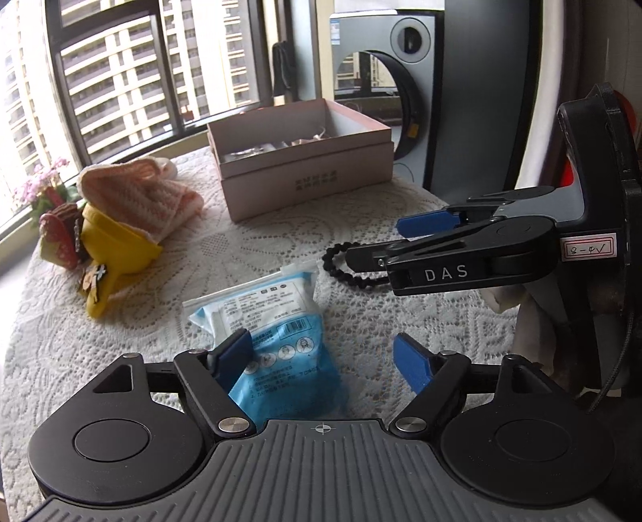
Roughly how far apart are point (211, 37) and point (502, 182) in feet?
6.36

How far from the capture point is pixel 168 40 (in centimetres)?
131.7

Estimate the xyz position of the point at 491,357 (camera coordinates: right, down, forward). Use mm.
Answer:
(117, 65, 176)

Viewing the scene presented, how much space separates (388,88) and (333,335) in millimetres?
1072

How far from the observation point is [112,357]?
0.20 metres

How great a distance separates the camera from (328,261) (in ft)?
0.84

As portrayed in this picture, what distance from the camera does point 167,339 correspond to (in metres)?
0.21

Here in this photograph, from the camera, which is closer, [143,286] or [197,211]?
[143,286]

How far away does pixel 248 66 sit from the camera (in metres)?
1.77

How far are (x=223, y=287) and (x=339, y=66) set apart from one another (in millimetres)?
1354

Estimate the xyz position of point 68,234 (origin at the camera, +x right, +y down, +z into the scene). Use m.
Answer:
(-0.282, -0.032, 0.244)

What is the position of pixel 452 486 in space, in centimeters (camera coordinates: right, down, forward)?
(2.3, 4.0, 3.8)

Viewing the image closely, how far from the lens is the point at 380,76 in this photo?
971 mm

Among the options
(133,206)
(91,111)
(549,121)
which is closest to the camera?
(133,206)

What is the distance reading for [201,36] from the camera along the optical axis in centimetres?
143.9

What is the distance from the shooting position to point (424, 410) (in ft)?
0.20

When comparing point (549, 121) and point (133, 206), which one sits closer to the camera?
point (133, 206)

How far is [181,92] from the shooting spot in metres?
1.60

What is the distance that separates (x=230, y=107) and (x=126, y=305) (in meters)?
2.08

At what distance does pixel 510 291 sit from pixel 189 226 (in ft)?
1.04

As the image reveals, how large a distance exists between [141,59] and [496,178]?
2.04 metres

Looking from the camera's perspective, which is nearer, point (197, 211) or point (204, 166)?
point (197, 211)

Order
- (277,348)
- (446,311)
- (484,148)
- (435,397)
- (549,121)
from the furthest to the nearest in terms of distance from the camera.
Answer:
(484,148)
(549,121)
(446,311)
(277,348)
(435,397)
